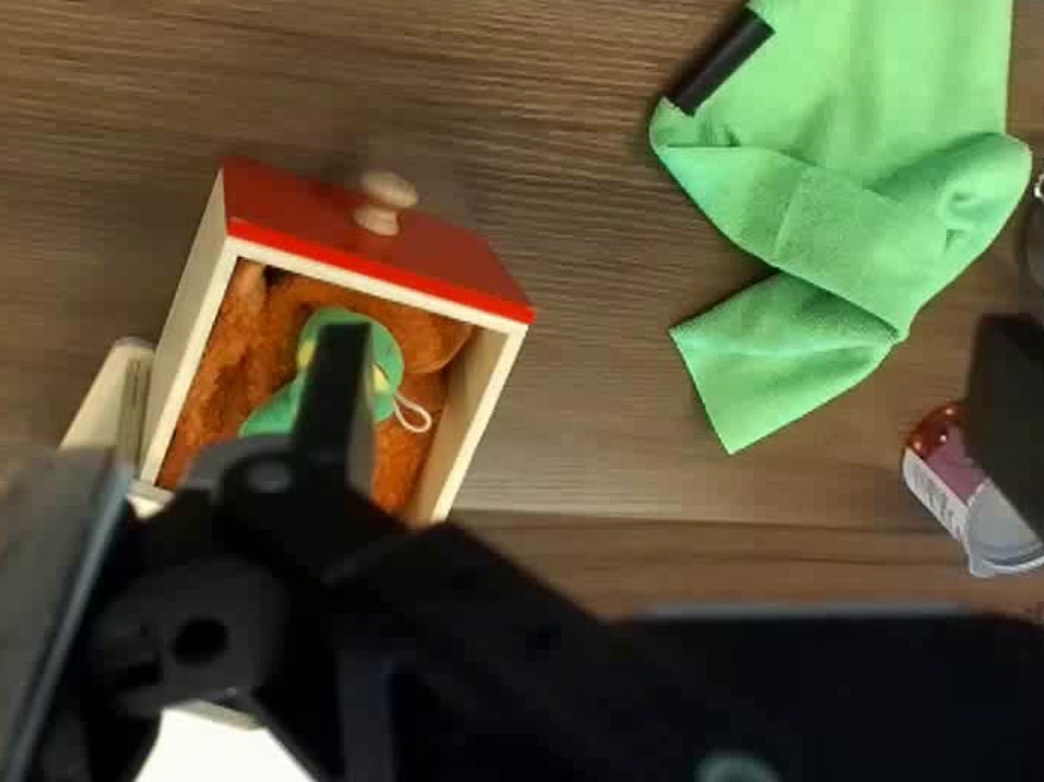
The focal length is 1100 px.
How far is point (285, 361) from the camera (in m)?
0.42
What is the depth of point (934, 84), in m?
0.48
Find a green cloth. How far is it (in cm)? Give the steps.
Location: (835, 137)
Endpoints: (701, 212), (1029, 178)
Size in the image = sqrt((1029 - 701)^2 + (212 - 178)^2) = 330 px
Actual size ≈ 14.4 cm
Depth = focal length * actual size / size in the image = 1100 * 14.4 / 330 = 48.0 cm
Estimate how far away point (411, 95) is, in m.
0.45
